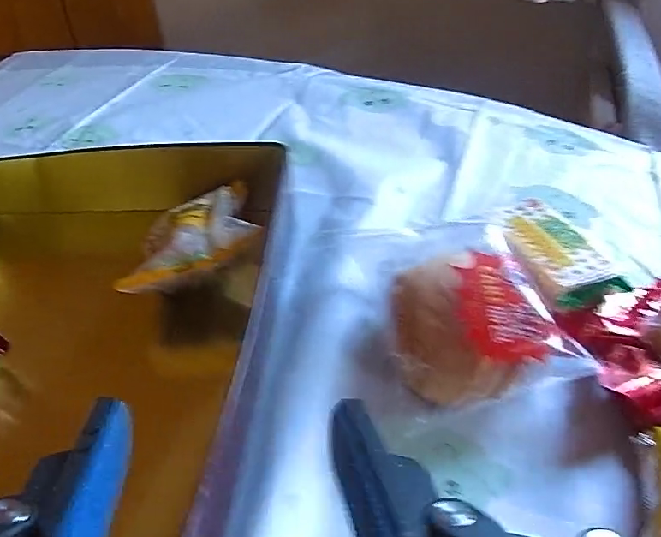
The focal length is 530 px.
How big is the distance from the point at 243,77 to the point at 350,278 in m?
0.31

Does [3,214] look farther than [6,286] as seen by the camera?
Yes

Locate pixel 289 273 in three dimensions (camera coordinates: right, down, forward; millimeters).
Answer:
(-23, 3, 300)

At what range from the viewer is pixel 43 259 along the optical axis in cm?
31.7

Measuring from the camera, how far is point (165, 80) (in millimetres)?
517

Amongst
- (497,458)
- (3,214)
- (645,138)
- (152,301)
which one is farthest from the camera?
(645,138)

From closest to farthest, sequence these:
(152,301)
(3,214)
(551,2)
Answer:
(152,301)
(3,214)
(551,2)

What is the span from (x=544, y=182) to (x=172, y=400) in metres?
0.30

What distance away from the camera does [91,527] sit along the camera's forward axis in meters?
0.08

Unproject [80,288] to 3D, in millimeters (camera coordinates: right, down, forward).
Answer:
(-152, 12, 297)

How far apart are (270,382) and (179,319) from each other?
0.227 ft

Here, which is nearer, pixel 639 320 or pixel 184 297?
pixel 639 320

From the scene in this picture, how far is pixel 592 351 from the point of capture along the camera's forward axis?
251 mm

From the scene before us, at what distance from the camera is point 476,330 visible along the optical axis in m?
0.21

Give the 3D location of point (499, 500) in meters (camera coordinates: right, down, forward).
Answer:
(0.077, 0.098, 0.205)

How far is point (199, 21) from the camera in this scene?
5.316ft

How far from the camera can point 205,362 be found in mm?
256

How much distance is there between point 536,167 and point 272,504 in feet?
1.02

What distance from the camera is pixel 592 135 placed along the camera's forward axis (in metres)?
0.42

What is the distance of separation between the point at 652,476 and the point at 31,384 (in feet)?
1.04

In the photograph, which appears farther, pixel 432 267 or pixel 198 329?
pixel 198 329

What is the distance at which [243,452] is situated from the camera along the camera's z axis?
212 mm

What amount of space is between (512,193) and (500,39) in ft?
3.49
